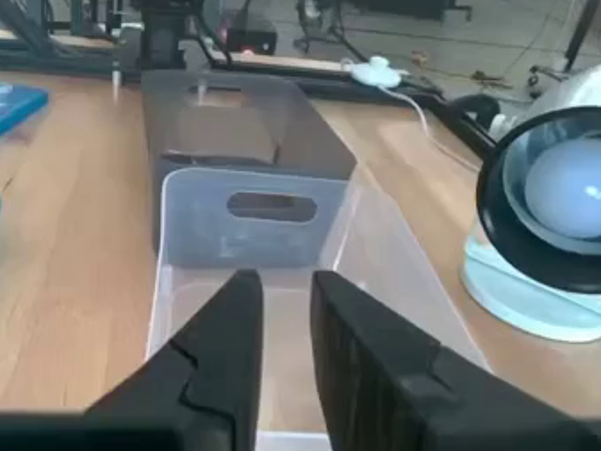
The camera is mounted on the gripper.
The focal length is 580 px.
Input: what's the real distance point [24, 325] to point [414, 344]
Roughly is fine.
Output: 0.30 m.
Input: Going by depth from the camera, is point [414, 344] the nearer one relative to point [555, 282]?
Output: Yes.
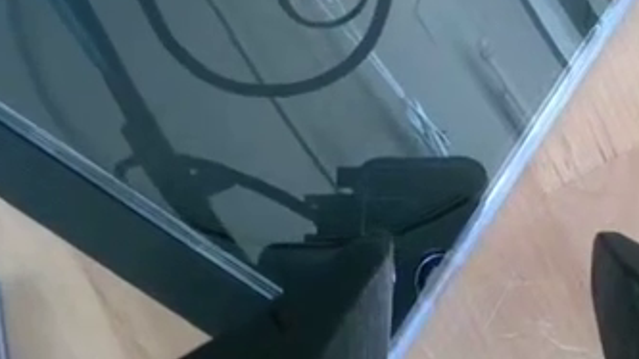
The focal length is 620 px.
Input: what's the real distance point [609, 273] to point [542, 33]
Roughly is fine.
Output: 0.06 m.
